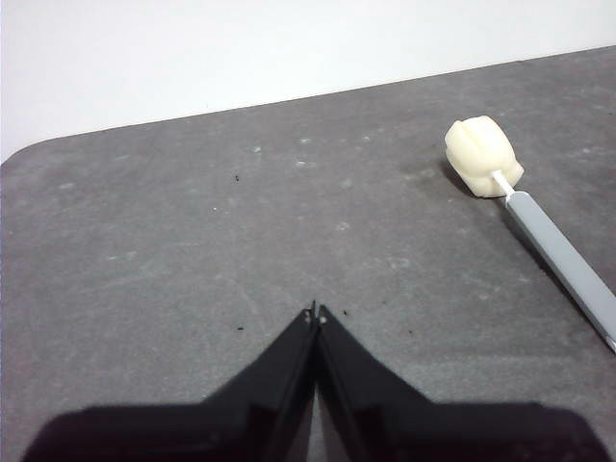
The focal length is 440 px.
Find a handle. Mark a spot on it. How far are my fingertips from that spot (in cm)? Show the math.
Where the fingertips would meet: pixel (315, 319), depth ≈ 13.3 cm
Handle: pixel (582, 283), depth ≈ 27.8 cm
Ahead = object depth - fingertip depth = 27.8 - 13.3 = 14.5 cm
Right of the fingertips ≈ 16.9 cm
Down from the fingertips ≈ 0.6 cm
Straight-line distance = sqrt(ahead^2 + right^2 + down^2) = sqrt(14.5^2 + 16.9^2 + 0.6^2) = 22.3 cm
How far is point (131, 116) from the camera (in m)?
0.697
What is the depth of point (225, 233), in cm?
40.4
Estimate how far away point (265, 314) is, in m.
0.306
